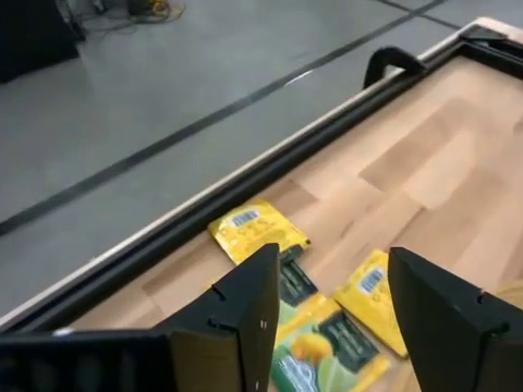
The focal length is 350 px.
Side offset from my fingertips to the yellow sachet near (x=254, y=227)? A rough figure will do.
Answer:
The lateral offset of the yellow sachet near (x=254, y=227) from the gripper fingertips is 6 cm left.
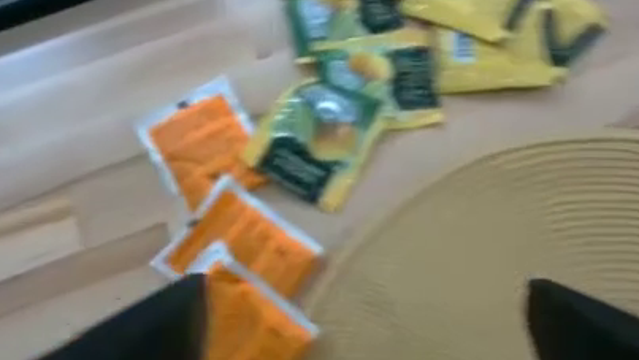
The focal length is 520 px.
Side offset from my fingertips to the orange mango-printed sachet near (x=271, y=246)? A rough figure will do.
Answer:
The lateral offset of the orange mango-printed sachet near (x=271, y=246) from the gripper fingertips is 4 cm left.
